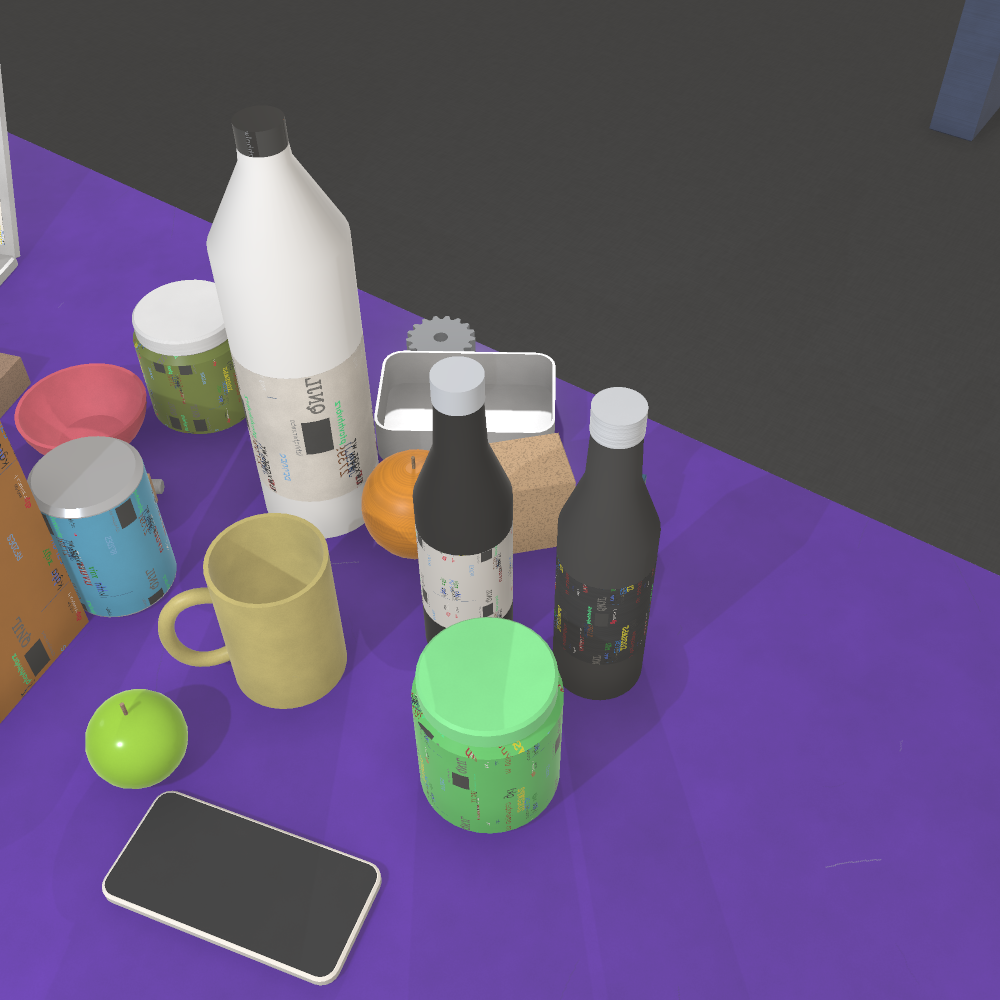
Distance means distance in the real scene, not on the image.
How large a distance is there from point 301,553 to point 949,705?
1.412 feet

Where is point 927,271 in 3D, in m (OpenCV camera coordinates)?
(0.777, -0.415, 2.106)

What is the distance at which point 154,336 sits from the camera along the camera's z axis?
86.4cm

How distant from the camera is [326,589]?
70.5 cm

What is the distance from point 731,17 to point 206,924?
2692mm

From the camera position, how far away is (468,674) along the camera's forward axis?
638 millimetres

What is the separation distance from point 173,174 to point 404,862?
6.517 feet

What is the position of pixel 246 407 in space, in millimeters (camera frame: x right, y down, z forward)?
(-172, -63, 785)

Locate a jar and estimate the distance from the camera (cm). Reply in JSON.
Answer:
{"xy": [488, 724], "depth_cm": 61.6}

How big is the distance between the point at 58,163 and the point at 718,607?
2.801ft

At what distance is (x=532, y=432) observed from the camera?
0.88m

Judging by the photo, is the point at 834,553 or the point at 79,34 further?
the point at 79,34

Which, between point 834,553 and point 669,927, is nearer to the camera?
point 669,927

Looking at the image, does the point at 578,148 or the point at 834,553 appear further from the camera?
the point at 578,148

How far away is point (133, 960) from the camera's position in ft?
2.11

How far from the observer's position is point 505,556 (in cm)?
71.1

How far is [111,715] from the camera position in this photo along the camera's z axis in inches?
27.05

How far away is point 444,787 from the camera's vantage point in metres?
0.66
